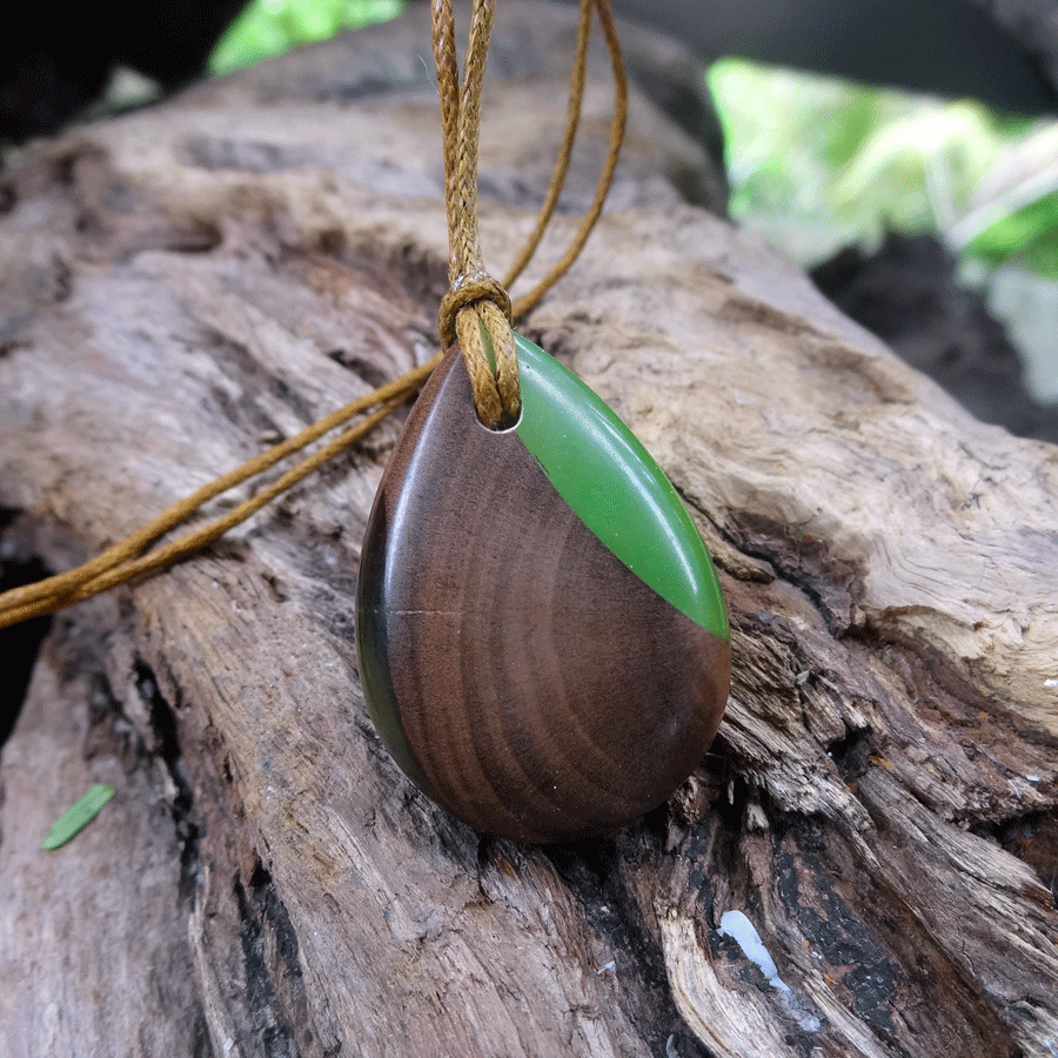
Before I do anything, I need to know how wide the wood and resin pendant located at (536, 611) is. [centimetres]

2.9 centimetres.

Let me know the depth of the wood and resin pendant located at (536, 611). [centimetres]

8.0 centimetres.

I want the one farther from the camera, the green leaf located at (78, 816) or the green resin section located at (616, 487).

The green leaf.

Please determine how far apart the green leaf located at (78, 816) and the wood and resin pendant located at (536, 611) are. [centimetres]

5.7 centimetres.

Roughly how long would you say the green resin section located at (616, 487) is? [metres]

0.030 metres.

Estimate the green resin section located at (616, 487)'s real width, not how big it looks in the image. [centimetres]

0.8 centimetres.

